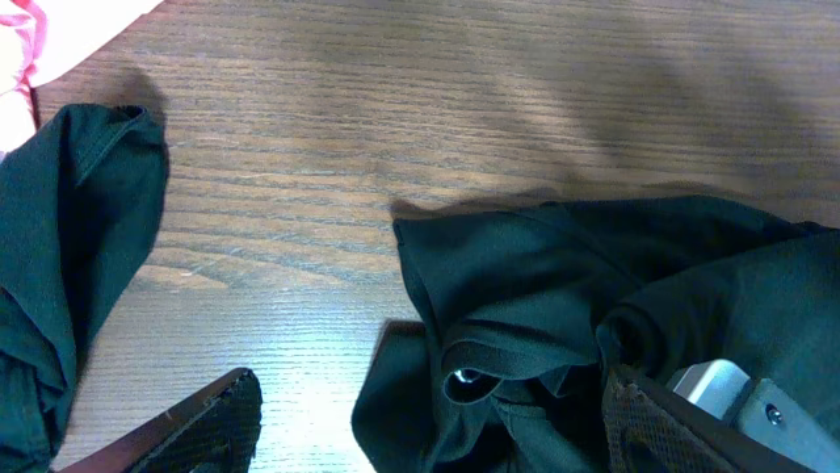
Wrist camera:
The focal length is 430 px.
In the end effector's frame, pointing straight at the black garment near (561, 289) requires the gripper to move down.
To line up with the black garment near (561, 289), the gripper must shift right.
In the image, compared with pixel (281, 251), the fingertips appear lower.
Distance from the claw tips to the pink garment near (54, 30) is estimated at 29.0 cm.
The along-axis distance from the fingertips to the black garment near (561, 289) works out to 13.6 cm.
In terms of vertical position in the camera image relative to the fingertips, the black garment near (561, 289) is further up.
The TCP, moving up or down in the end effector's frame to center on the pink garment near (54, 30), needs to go 7.2 cm up.
